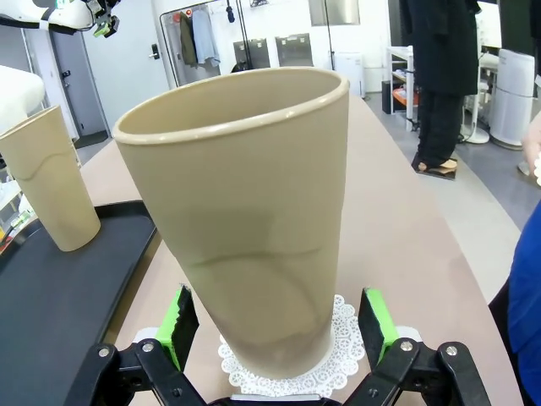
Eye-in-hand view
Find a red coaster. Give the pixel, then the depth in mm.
Not in this picture
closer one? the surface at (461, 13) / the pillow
Pillow not found
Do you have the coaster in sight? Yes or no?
Yes
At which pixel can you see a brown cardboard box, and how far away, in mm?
Not in frame
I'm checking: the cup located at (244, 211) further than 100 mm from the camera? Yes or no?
No
